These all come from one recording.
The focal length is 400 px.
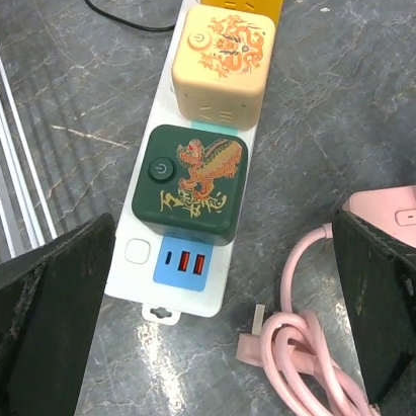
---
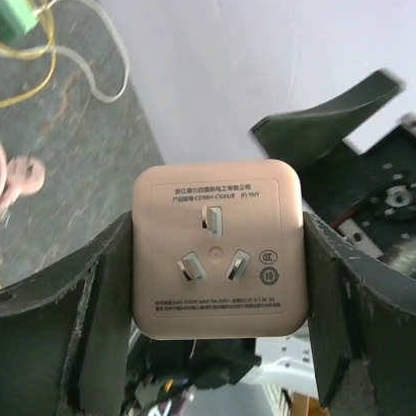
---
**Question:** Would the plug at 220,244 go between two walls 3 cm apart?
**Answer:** no

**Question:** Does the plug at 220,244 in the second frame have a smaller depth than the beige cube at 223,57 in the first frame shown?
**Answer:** yes

